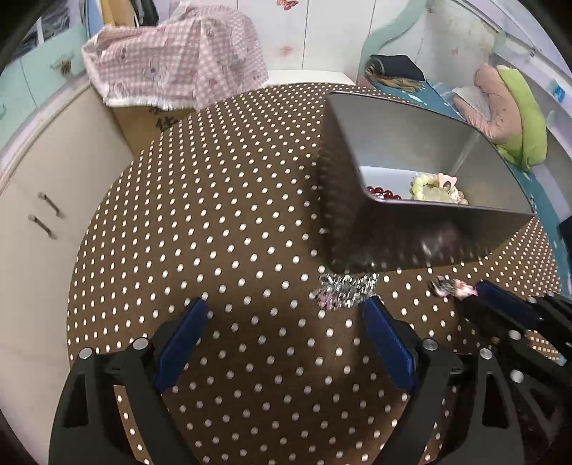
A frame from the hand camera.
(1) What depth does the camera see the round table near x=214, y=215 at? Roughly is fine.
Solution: About 15 centimetres
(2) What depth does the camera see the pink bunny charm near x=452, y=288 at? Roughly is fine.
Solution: About 12 centimetres
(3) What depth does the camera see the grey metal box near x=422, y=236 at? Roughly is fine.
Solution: About 9 centimetres
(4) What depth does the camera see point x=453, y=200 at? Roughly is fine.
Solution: About 15 centimetres
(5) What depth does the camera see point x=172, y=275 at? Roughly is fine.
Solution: About 13 centimetres
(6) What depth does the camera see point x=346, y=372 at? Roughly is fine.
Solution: About 10 centimetres
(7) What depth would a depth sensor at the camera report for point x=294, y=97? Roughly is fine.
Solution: About 25 centimetres
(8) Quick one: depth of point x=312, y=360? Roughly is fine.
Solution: About 11 centimetres
